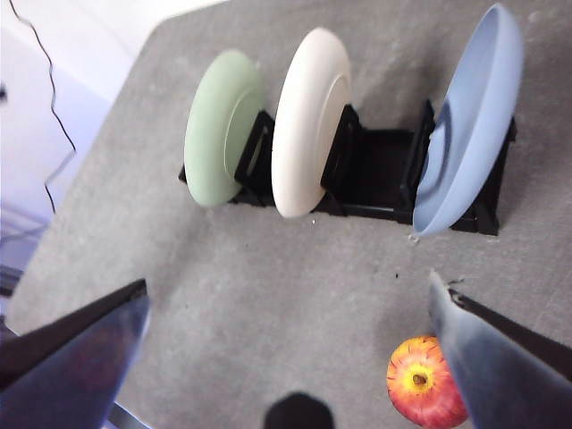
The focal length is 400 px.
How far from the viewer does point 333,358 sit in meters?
0.425

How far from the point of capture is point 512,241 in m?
0.382

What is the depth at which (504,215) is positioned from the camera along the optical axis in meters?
0.396

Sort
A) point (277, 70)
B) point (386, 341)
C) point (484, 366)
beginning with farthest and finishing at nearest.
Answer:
point (277, 70) → point (386, 341) → point (484, 366)

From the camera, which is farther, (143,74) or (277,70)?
(143,74)

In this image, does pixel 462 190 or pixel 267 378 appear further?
pixel 267 378

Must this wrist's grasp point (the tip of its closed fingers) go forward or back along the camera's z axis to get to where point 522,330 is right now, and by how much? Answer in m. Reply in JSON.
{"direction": "back", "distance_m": 0.034}

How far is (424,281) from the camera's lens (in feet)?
1.345

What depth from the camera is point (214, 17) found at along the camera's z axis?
0.872 metres

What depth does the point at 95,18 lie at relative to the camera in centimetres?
99.4

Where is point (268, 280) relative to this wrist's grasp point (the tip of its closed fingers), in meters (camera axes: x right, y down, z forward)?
(-0.031, 0.059, 0.377)

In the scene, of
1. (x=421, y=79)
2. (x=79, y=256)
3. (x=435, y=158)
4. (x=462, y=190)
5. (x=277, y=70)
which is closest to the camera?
(x=462, y=190)

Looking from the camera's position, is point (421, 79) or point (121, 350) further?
point (421, 79)

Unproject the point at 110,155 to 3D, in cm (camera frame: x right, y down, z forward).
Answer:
(-38.7, -12.2, 85.7)

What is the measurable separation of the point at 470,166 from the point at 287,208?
0.179 m

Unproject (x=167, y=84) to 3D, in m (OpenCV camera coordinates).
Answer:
(-0.267, -0.274, 0.859)

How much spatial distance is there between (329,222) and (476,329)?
396mm

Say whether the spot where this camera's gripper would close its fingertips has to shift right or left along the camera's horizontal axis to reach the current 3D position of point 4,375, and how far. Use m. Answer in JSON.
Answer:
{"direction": "left", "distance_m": 0.052}

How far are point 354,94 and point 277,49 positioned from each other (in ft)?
0.707

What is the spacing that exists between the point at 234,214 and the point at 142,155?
0.311 m

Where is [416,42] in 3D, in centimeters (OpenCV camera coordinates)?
(16.7, -23.1, 54.6)

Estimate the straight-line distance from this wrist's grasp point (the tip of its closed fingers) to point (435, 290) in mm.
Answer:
48

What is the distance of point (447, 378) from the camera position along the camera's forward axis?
1.006ft

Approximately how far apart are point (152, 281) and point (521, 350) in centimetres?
60.4

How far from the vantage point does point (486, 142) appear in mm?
262

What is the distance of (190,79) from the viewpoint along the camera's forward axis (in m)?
0.816

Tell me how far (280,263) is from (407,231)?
165 mm
